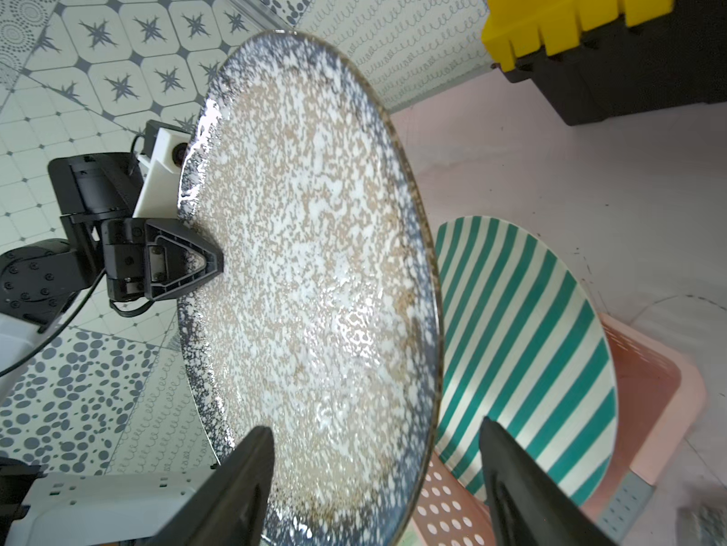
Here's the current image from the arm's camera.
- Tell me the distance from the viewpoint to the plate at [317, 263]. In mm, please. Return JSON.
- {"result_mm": 156}
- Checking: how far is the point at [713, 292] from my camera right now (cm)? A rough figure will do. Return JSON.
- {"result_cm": 22}
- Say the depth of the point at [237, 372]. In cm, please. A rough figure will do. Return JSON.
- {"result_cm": 24}
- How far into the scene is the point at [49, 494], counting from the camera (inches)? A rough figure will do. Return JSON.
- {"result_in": 14}
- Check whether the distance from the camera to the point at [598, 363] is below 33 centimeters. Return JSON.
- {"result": true}
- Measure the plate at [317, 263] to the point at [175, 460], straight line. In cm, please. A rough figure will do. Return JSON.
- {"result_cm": 79}
